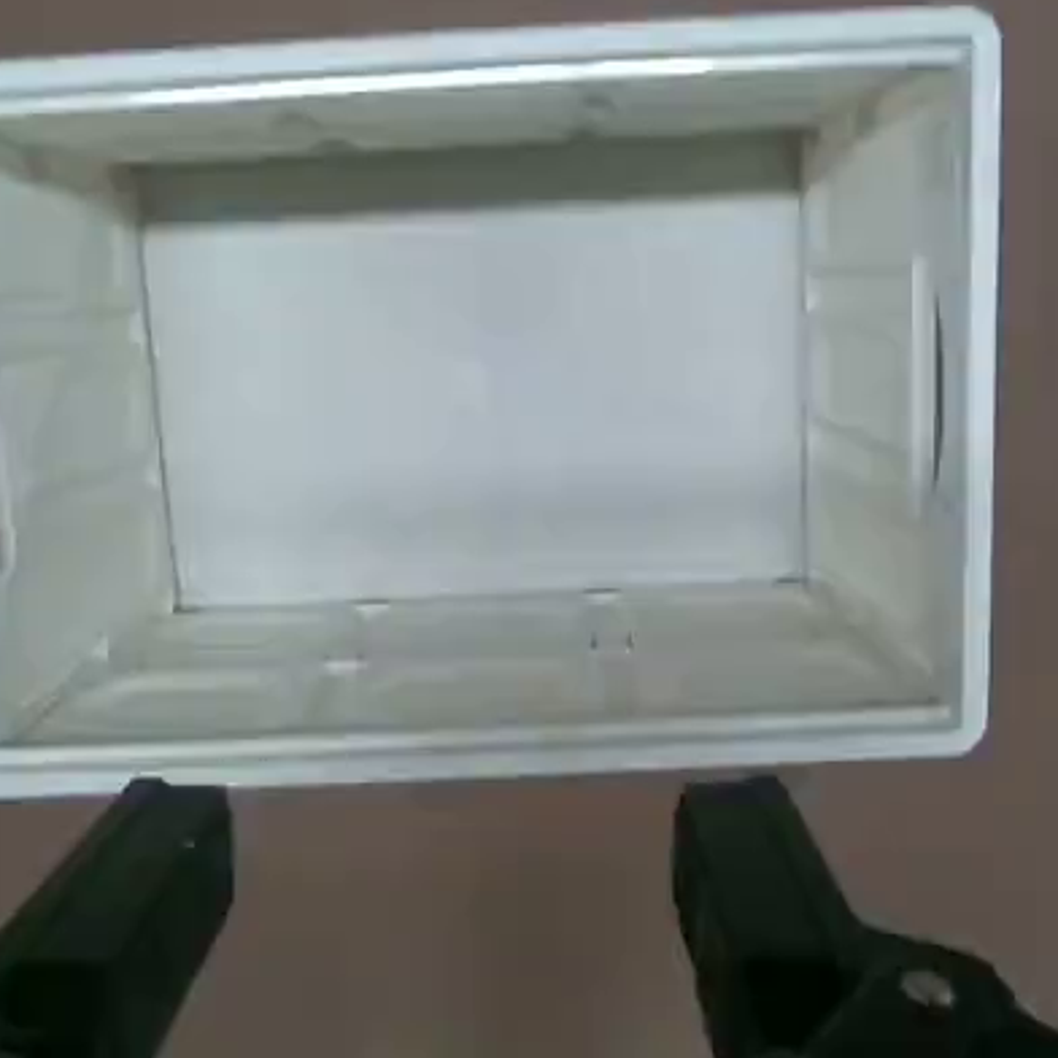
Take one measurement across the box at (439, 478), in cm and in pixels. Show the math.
True size ≈ 27.9 cm
Opposite edges: (418, 36), (454, 774)
Size in the image = √((454 - 418)² + (774 - 36)²) = 739 px
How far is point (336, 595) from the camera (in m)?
0.60
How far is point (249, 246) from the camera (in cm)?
57.1
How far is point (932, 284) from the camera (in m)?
0.42
